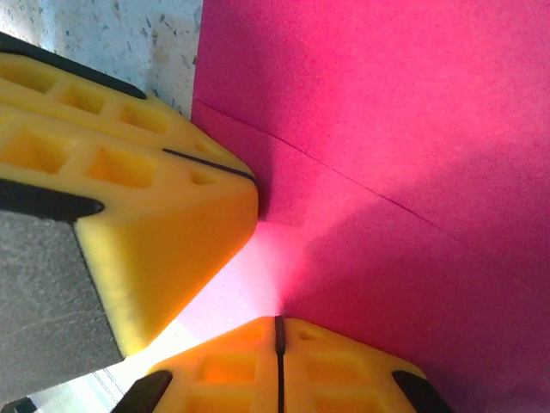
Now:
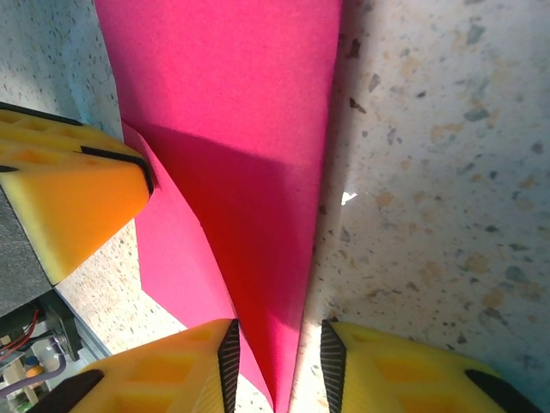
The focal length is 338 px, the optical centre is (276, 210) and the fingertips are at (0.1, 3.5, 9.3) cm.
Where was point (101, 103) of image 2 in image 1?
[167, 64]
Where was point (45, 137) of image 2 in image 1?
[107, 126]
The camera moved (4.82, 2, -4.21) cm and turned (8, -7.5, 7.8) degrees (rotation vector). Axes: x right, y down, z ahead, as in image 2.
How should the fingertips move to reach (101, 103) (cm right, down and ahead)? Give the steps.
Match in image 1: (167, 64)
Lens distortion: small
With the camera's turn undone = (167, 64) rotated by (-8, 7.5, -7.8) degrees = (204, 133)
Disparity in x = 204 - 101 = 103 px
Pixels from centre = 204 - 276 = -72 px
Depth = (focal length · move right - pixels from centre · move ahead) / disparity = (338 · 4.82 - (-72) · (-4.21)) / 103 = (1629.16 - 303.12) / 103 = 1326.04 / 103 = 12.9 cm
Right of the camera = (x - centre x) · depth / focal length = (101 - 276) · 12.9 / 338 = -6.7 cm
Down from the camera = (y - centre y) · depth / focal length = (103 - 210) · 12.9 / 338 = -4.1 cm
From the fingertips = (right, down, depth) - fingertips = (-6.7, -4.1, 12.9) - (0.1, 3.5, 9.3) = (-6.8, -7.6, 3.6) cm
If I closed now, would that point be between the fingertips? no
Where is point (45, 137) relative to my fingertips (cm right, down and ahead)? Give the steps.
Match in image 1: (107, 126)
Lens distortion: small
With the camera's turn undone = (107, 126) rotated by (-8, 7.5, -7.8) degrees = (156, 197)
Disparity in x = 156 - 45 = 111 px
Pixels from centre = 156 - 276 = -120 px
Depth = (focal length · move right - pixels from centre · move ahead) / disparity = (338 · 4.82 - (-120) · (-4.21)) / 111 = (1629.16 - 505.2) / 111 = 1123.96 / 111 = 10.1 cm
Right of the camera = (x - centre x) · depth / focal length = (45 - 276) · 10.1 / 338 = -6.9 cm
Down from the camera = (y - centre y) · depth / focal length = (137 - 210) · 10.1 / 338 = -2.2 cm
From the fingertips = (right, down, depth) - fingertips = (-6.9, -2.2, 10.1) - (0.1, 3.5, 9.3) = (-7.0, -5.7, 0.8) cm
If I closed now, would that point be between the fingertips? no
